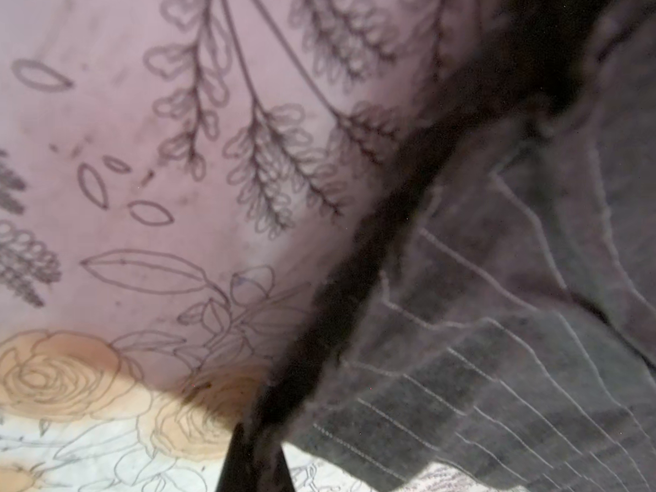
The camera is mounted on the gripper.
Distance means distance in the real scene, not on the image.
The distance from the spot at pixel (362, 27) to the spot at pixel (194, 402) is 78mm.
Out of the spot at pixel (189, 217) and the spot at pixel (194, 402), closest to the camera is the spot at pixel (189, 217).
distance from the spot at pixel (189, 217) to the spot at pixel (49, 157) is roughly 20mm
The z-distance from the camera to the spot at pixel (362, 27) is 48mm.
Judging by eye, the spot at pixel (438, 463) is 153mm from the camera.
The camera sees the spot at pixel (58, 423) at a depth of 70mm.
